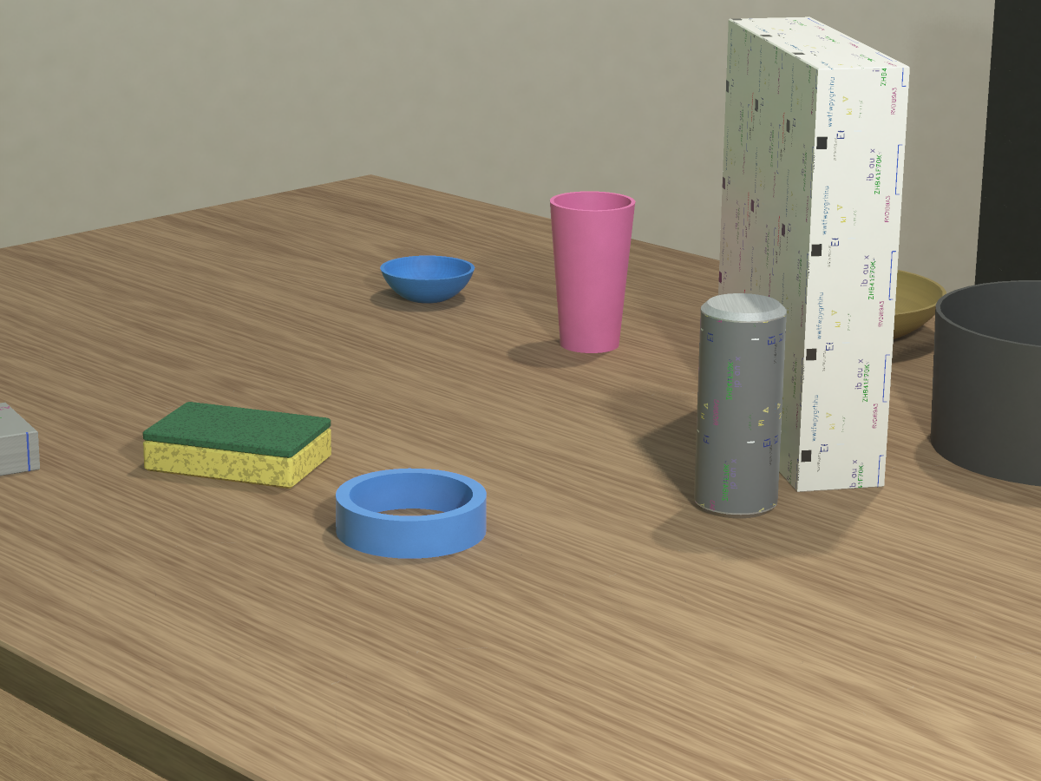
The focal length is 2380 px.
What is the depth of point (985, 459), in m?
1.569
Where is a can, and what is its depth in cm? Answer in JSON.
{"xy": [739, 404], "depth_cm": 146.6}
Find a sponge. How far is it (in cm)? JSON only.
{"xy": [237, 444], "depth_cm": 153.6}
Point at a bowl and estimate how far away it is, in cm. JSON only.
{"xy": [427, 277], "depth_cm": 199.5}
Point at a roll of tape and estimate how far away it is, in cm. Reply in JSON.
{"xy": [410, 530], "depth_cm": 141.8}
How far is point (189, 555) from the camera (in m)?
1.425
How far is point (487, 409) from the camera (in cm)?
169.5
